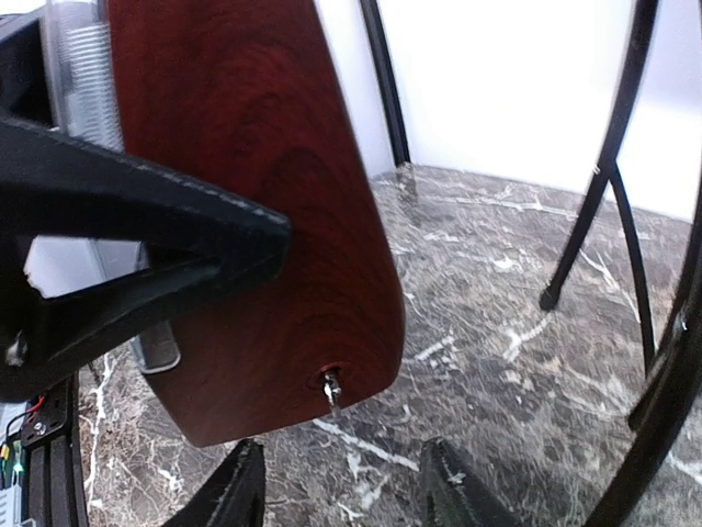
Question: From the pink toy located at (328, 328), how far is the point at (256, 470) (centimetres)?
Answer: no pink toy in this image

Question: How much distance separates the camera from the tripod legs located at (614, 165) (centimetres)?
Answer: 17.2

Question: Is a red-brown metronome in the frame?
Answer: yes

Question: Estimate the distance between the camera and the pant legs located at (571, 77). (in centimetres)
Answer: no pant legs in view

